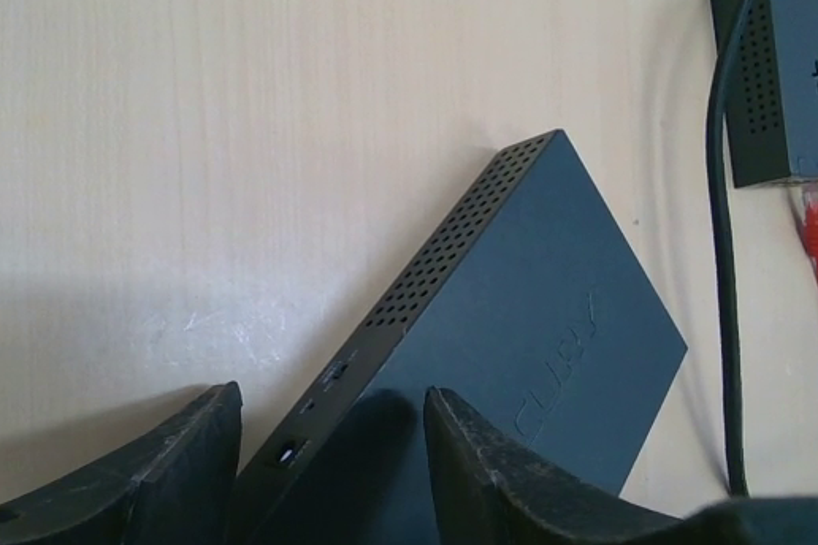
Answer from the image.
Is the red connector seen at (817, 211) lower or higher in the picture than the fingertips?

Higher

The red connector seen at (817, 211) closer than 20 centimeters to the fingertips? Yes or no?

No

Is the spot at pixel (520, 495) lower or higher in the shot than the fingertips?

Lower

